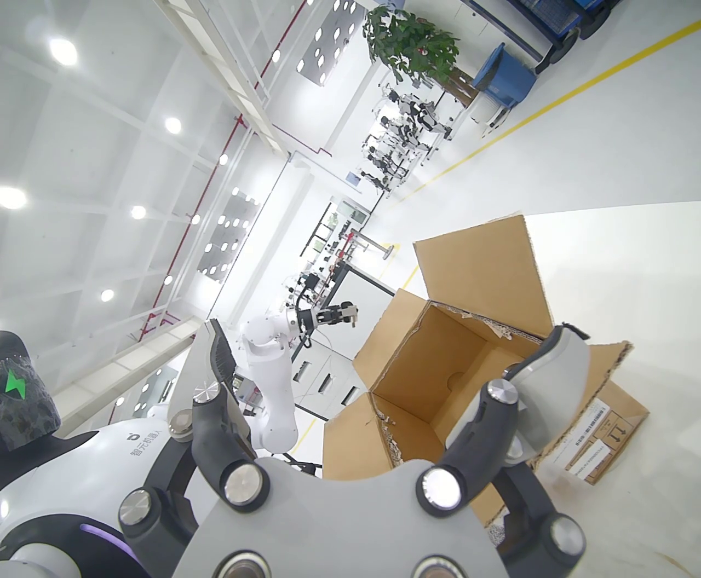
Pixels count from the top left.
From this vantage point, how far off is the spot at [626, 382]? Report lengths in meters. 0.31 m.
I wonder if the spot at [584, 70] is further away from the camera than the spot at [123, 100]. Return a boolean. False
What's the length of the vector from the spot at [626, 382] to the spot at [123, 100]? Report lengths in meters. About 3.84 m.
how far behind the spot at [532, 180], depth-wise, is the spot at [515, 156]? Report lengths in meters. by 0.38 m
